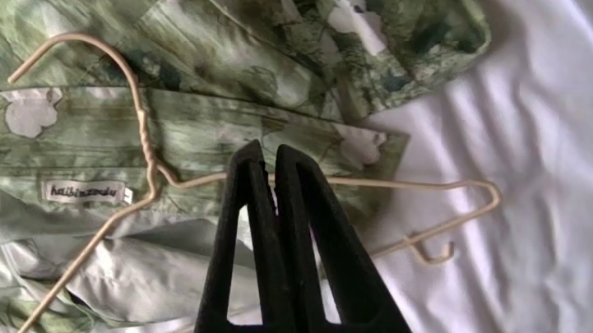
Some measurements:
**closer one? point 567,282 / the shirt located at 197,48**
The shirt located at 197,48 is closest.

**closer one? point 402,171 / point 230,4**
Point 230,4 is closest.

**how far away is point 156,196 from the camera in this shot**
That's 33.2 cm.

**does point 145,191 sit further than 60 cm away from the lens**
no

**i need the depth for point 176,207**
I'd say 33.7 cm.

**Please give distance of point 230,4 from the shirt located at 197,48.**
That's roughly 3.3 cm.

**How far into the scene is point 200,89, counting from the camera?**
About 32.0 cm.

